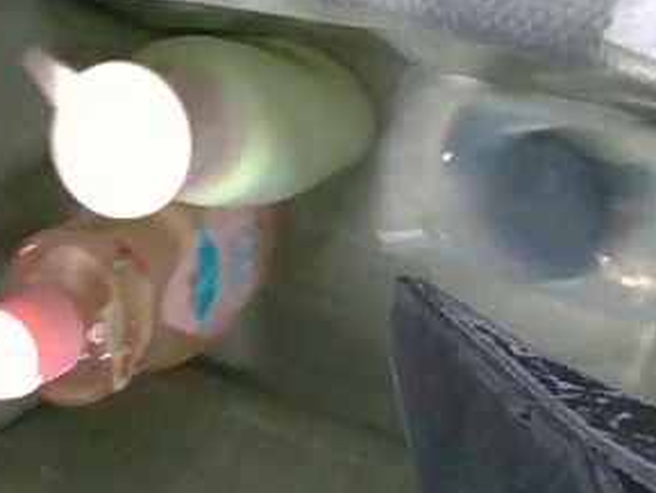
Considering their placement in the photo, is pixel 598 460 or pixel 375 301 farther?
pixel 375 301

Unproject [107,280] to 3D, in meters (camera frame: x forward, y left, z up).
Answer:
(0.296, 0.074, -0.012)

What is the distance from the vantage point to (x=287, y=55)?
346 mm

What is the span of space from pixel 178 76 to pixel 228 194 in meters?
0.052

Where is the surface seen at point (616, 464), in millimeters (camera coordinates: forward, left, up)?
(82, -24, -18)

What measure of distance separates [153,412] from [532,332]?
0.578 ft

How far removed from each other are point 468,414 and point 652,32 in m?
0.318

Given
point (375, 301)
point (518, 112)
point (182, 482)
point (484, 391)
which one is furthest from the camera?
point (375, 301)

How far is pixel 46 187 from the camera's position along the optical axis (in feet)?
1.129

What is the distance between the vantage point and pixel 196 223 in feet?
1.169

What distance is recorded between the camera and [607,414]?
97 millimetres

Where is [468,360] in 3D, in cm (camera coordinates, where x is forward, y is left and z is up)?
(11.8, -1.7, -1.4)

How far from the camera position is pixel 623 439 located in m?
0.090

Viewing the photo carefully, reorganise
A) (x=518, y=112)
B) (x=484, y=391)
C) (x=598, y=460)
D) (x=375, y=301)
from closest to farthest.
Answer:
(x=598, y=460) < (x=484, y=391) < (x=518, y=112) < (x=375, y=301)

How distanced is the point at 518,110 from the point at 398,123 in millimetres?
53

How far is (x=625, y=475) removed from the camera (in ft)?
0.263

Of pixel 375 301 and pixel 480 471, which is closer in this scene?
pixel 480 471

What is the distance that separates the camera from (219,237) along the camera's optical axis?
37.7 cm

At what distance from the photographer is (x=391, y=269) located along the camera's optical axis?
436mm

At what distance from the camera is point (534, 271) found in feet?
1.379

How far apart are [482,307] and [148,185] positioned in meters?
0.211

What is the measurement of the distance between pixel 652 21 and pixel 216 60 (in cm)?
19.6

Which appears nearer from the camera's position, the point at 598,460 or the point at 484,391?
the point at 598,460
